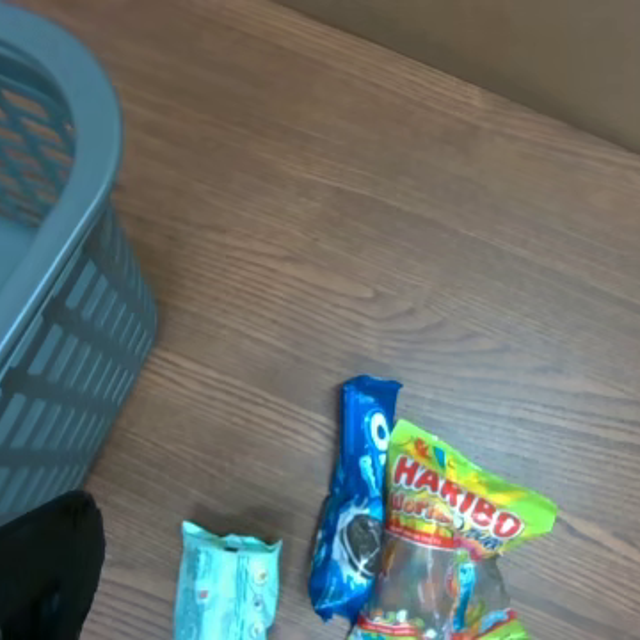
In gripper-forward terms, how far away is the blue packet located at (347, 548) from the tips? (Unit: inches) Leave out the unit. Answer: 9.8
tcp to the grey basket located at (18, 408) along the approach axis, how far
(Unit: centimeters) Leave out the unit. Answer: 16.1
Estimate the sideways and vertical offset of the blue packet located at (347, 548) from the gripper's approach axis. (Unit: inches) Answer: left 1.6, then down 10.8
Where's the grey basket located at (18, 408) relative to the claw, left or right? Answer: left
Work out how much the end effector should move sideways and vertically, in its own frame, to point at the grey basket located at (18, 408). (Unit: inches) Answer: left 7.3, then down 3.5
